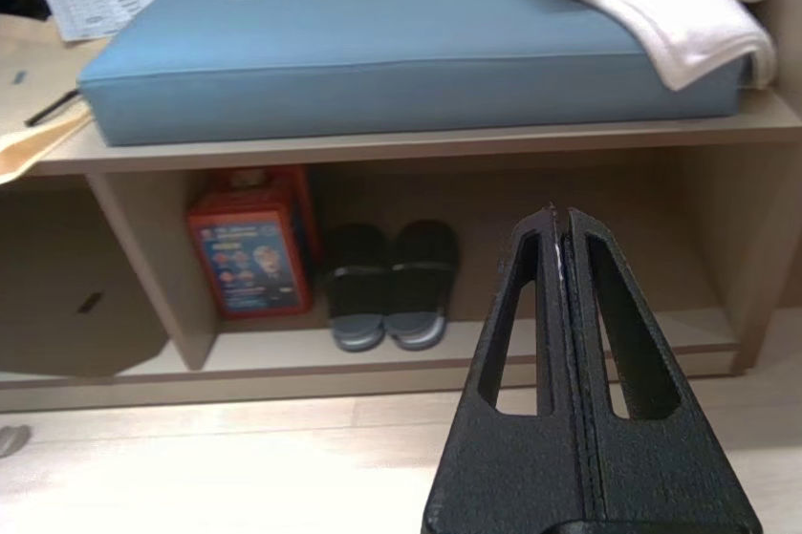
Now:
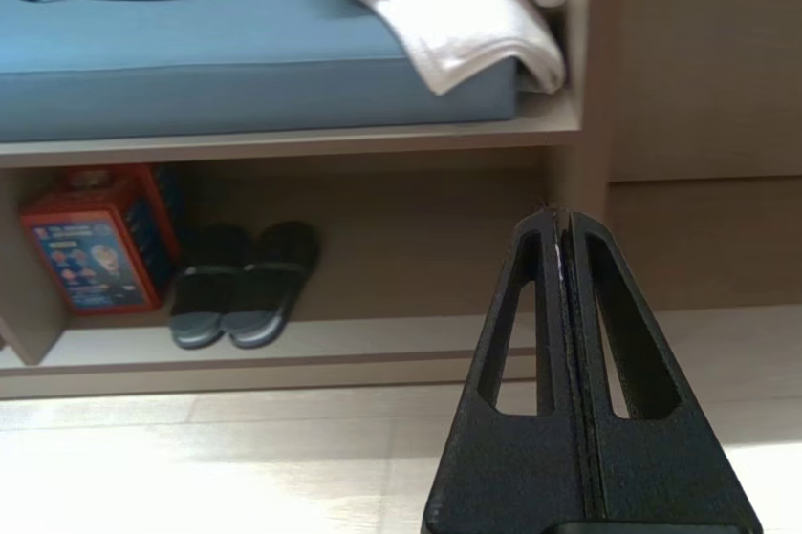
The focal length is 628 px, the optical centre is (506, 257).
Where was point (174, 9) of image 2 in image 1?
[375, 3]
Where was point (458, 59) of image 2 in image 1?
[700, 54]
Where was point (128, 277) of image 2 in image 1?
[286, 279]
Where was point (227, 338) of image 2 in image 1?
[390, 340]
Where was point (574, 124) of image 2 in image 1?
[799, 120]
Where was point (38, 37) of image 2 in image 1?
[249, 33]
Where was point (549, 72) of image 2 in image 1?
[766, 68]
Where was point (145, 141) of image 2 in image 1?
[360, 139]
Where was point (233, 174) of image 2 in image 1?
[353, 173]
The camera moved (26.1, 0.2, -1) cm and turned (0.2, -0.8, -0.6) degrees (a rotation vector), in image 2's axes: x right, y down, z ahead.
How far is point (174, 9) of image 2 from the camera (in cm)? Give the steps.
Match in image 1: (375, 3)
Lens distortion: small
With the camera's turn undone = (375, 3) rotated by (-0.2, 0.8, 0.6) degrees = (387, 5)
Disparity in x = 387 − 174 = 213 px
Pixels from centre = 387 − 506 = -119 px
Depth = (focal length × move right − pixels from centre × move ahead) / disparity = (628 × 26.1 − (-119) × (-1)) / 213 = (16390.8 − 119) / 213 = 16271.8 / 213 = 76.4 cm
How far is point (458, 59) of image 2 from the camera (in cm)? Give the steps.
Match in image 1: (700, 54)
Lens distortion: small
With the camera's turn undone = (700, 54) rotated by (-0.2, 0.8, 0.6) degrees = (712, 58)
Disparity in x = 712 − 458 = 254 px
Pixels from centre = 712 − 506 = 206 px
Depth = (focal length × move right − pixels from centre × move ahead) / disparity = (628 × 26.1 − 206 × (-1)) / 254 = (16390.8 − (-206)) / 254 = 16596.8 / 254 = 65.3 cm
